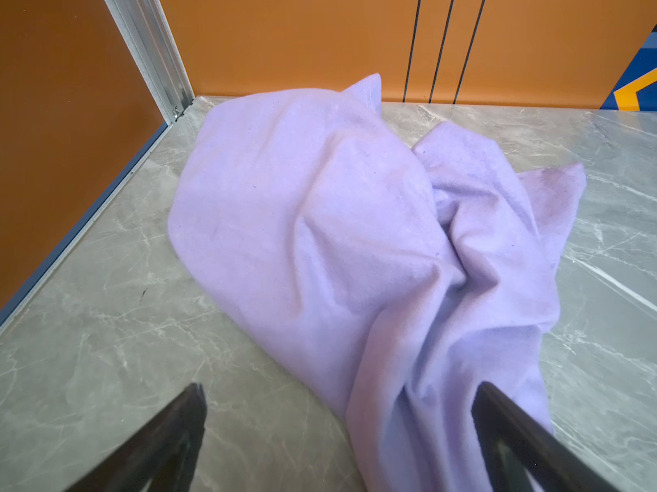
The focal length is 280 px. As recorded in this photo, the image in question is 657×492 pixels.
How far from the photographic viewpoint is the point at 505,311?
14.1 centimetres

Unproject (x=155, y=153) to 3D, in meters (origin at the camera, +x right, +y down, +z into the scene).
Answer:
(-0.189, -0.095, 0.313)

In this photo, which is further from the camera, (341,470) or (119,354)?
(119,354)

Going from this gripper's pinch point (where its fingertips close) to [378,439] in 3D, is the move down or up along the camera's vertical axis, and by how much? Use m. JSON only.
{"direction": "down", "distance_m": 0.027}

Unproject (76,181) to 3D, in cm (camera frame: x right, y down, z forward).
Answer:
(-26.6, -6.5, 30.7)

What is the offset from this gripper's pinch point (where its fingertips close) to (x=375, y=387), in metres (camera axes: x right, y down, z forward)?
(0.018, 0.010, 0.030)

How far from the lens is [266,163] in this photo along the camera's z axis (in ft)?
0.763

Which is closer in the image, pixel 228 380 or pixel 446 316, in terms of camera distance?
pixel 446 316

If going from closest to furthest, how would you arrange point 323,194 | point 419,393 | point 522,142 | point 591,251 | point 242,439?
point 419,393 < point 242,439 < point 323,194 < point 591,251 < point 522,142

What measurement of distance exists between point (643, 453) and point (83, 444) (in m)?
0.292

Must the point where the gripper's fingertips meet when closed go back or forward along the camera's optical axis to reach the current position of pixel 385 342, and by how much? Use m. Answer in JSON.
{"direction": "forward", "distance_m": 0.042}

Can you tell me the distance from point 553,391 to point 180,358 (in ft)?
0.738

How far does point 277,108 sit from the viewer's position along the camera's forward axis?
0.256 m

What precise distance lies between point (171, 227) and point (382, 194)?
0.155 metres

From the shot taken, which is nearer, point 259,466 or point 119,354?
point 259,466

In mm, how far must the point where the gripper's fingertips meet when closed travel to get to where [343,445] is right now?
71

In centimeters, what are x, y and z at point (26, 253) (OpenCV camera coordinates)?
(-27.5, 0.6, 26.7)

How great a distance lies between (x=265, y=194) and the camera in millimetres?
220

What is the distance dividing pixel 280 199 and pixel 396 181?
88 mm

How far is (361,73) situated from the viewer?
0.380 m

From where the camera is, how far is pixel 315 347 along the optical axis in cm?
15.8

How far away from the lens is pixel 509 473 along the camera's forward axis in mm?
79

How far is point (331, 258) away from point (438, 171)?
0.100 metres

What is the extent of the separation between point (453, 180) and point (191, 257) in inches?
7.43

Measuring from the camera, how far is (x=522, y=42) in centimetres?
32.9

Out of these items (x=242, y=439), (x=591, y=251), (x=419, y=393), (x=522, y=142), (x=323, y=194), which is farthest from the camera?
(x=522, y=142)

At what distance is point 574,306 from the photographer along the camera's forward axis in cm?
18.4
